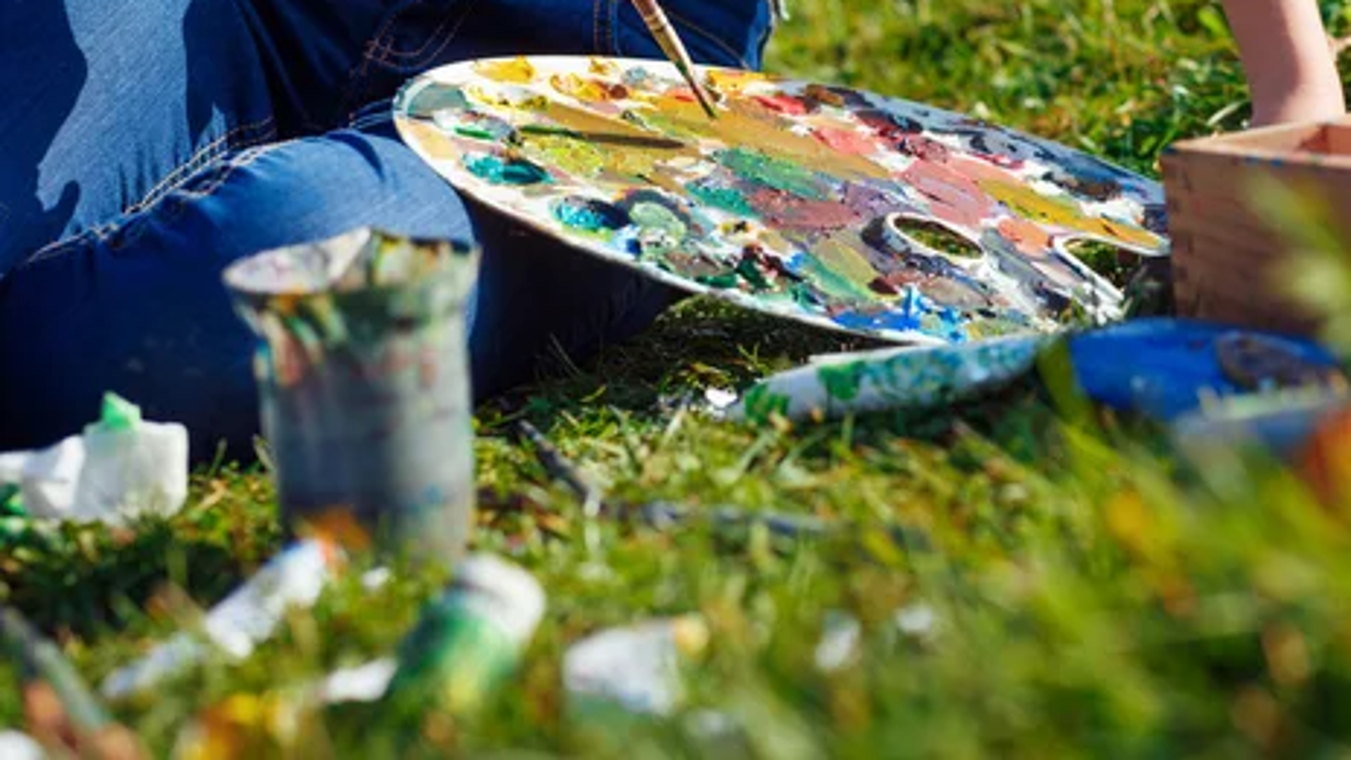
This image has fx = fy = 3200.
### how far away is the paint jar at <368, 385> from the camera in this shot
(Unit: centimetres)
108.0 centimetres.

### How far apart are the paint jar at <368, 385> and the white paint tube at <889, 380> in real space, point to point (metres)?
0.214 metres.

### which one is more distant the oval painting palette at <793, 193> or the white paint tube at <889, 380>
The oval painting palette.

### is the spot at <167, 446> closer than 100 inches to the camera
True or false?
True.

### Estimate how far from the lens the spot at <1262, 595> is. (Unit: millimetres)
921 millimetres.

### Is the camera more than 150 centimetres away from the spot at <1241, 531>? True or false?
False.

